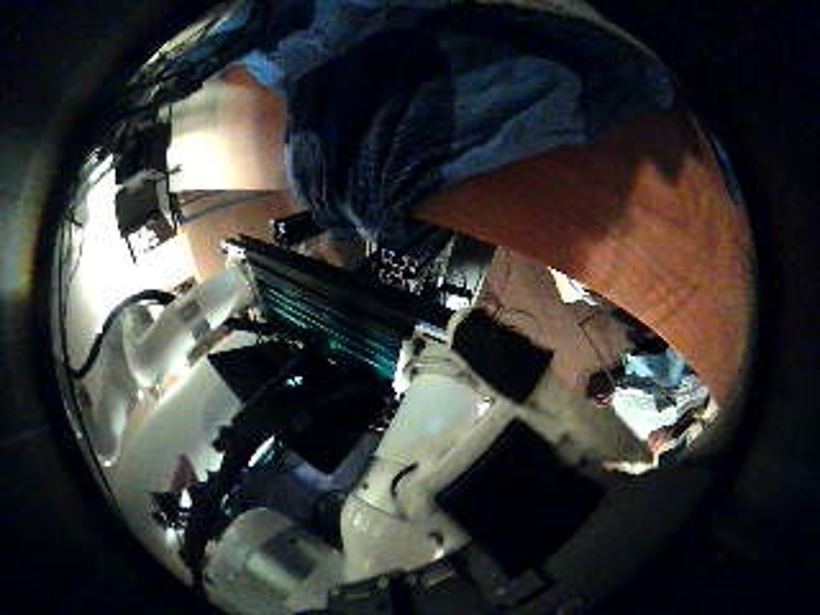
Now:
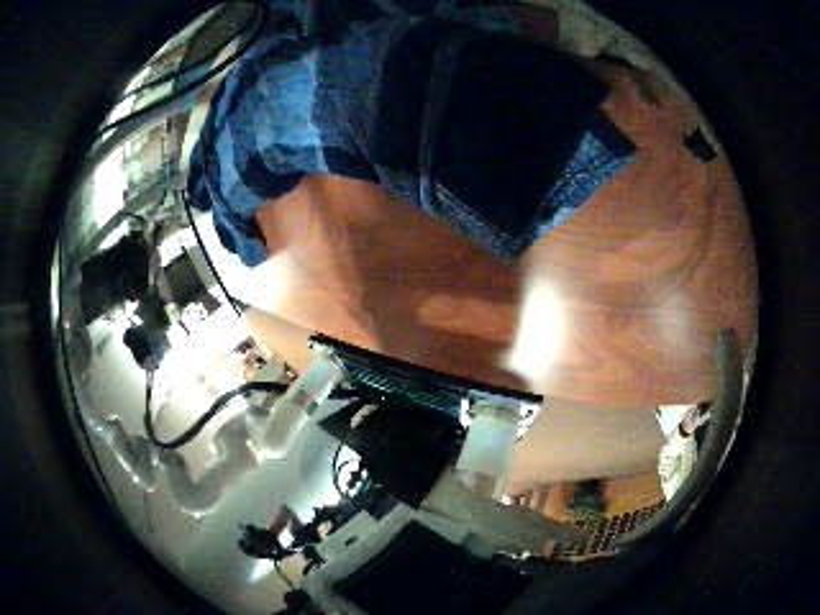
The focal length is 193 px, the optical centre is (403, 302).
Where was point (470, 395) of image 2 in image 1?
[416, 334]
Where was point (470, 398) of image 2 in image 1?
[416, 340]
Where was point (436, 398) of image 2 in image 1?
[364, 340]
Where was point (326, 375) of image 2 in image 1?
[229, 290]
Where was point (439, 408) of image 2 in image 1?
[366, 360]
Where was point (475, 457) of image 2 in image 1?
[411, 442]
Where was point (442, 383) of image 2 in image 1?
[376, 307]
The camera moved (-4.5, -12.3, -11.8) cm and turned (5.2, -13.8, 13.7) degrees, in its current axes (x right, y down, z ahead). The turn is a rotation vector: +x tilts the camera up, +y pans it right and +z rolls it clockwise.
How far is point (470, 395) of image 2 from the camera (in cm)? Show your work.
Same point in image 1: (416, 334)
Lens distortion: too large to triangulate
Estimated depth ≈ 31.6 cm
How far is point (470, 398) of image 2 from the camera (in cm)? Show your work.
Same point in image 1: (416, 340)
Lens distortion: too large to triangulate
Estimated depth ≈ 31.9 cm
